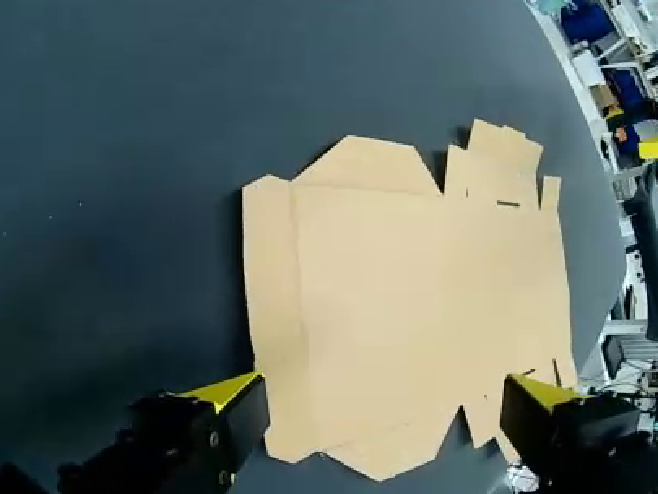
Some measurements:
Estimate how far from the lens pixel column 640, row 93 is. -> 238.1 cm
Of pixel column 642, row 324 and pixel column 647, row 51, which one is farther from the camera? -> pixel column 647, row 51
does the camera sit more than 30 cm from pixel column 294, row 463 -> no
What's the depth to pixel column 171, row 72? -> 20.2 cm
What's the range from the camera to pixel column 418, row 288? -> 26.3 cm
What distance separates pixel column 647, row 51 from pixel column 579, row 69? -> 100.5 cm
